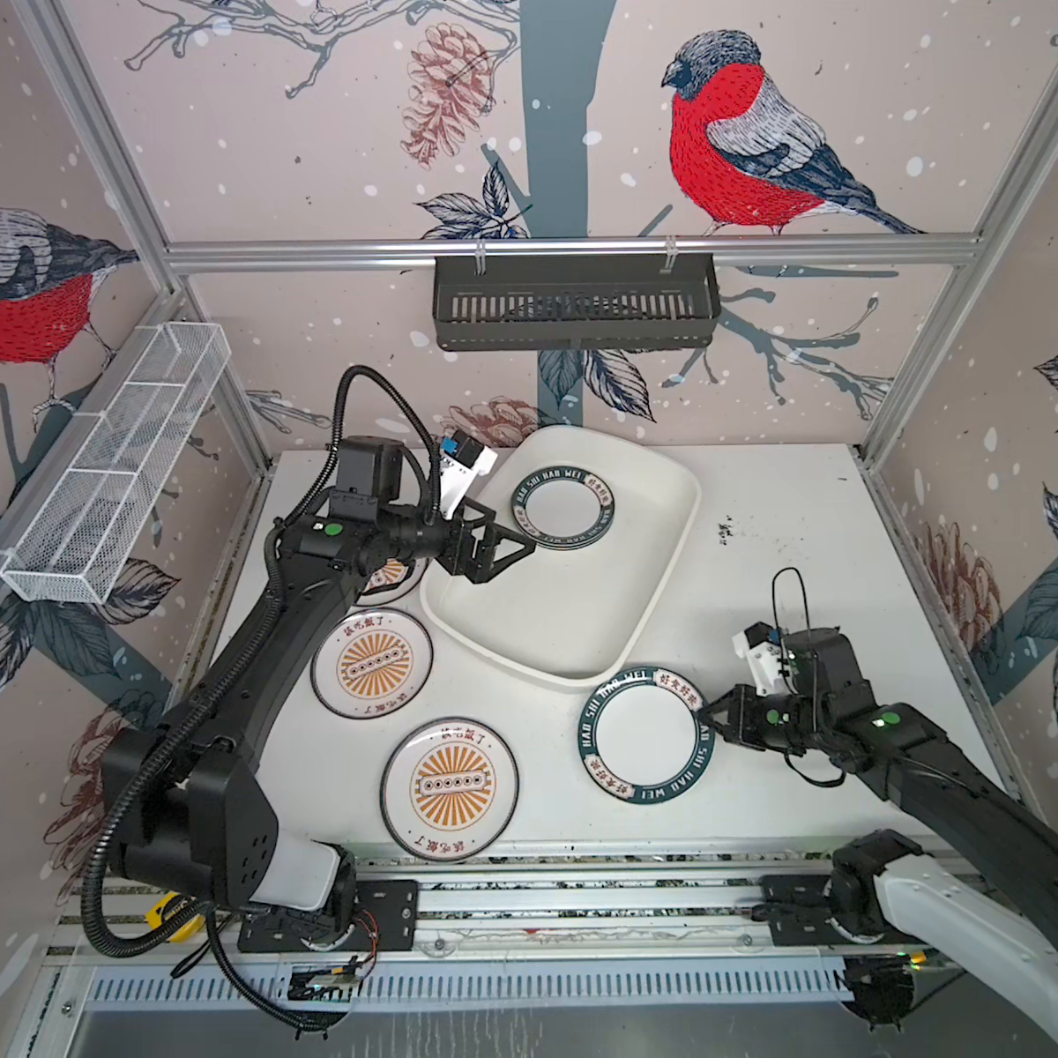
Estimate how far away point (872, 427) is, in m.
1.22
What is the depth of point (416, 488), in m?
0.64
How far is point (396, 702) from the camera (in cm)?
90.8
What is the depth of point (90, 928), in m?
0.37
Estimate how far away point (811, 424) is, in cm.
122.2
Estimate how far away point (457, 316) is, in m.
0.95
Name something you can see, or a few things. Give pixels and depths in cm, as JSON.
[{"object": "black hanging wire basket", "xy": [517, 308], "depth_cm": 107.0}]
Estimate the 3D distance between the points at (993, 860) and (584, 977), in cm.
44.7
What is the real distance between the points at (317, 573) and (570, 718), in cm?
48.9
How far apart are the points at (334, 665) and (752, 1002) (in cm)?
66.7
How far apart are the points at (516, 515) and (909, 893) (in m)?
0.72
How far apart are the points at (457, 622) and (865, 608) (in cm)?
64.7
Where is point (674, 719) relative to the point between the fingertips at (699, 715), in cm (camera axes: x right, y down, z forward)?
-3.0, 0.8, 0.8
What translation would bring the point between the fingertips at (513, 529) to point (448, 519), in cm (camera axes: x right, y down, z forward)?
-6.8, -1.3, -7.7
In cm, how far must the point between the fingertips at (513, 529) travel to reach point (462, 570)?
10.5
